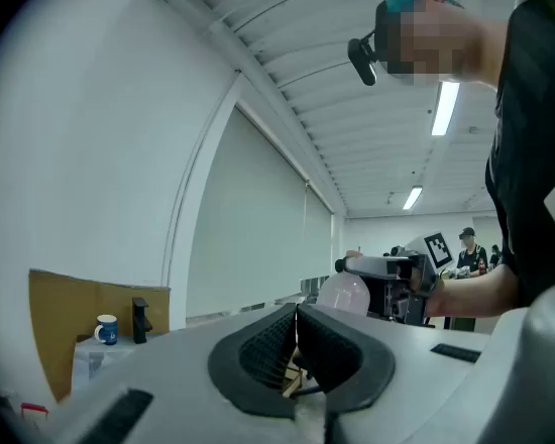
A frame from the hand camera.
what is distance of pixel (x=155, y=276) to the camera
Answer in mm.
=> approx. 593 mm
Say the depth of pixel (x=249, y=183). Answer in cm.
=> approx. 153.0 cm
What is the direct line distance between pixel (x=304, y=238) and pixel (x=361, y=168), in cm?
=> approx. 181.6 cm
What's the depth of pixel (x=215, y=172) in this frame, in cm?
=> approx. 117.5 cm
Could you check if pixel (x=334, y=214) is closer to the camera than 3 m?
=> no
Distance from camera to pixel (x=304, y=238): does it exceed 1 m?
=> yes
